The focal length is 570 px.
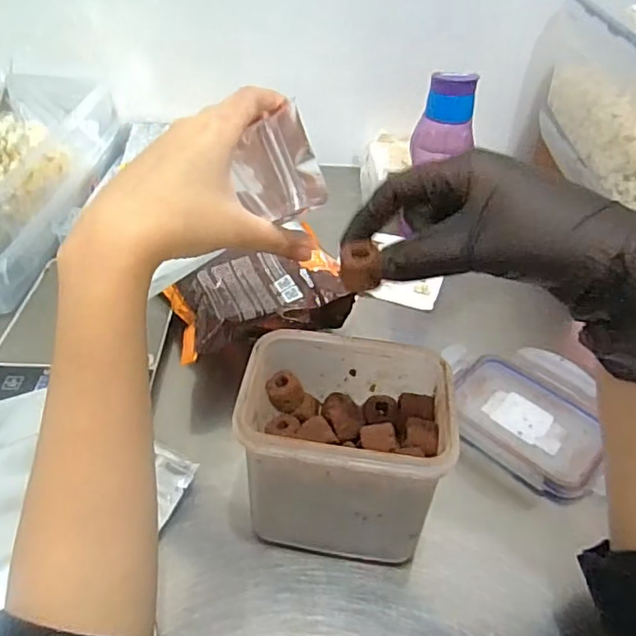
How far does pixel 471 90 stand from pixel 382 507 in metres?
0.43

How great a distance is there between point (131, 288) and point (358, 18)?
0.63 meters

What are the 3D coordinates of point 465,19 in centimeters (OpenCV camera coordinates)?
(18.8, -38.1, 69.3)

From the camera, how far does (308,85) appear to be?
811 mm

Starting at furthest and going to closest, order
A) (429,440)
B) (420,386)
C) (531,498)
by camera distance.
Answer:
(531,498)
(420,386)
(429,440)

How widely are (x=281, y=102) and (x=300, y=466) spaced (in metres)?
0.22

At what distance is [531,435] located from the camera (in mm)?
480

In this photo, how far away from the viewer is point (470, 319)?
78.5 centimetres

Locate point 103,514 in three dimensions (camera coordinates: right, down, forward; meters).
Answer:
(-0.098, 0.088, 0.270)

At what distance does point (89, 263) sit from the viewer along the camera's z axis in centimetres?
24.9

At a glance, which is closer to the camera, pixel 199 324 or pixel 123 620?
pixel 123 620

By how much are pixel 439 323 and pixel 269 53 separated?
1.478ft

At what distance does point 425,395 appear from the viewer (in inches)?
15.55

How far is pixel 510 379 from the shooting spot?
1.695 ft

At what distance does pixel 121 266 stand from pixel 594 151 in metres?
0.48

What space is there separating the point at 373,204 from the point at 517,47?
549 millimetres

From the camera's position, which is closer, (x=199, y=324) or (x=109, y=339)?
(x=109, y=339)

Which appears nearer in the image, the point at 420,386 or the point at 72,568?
the point at 72,568

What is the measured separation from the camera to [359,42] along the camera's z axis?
0.76m

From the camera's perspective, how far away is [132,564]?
0.922ft

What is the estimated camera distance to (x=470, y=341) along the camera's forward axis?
78.8cm

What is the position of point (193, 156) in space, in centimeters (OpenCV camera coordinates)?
(-6.2, -8.1, 27.5)

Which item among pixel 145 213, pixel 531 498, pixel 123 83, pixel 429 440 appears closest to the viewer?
pixel 145 213
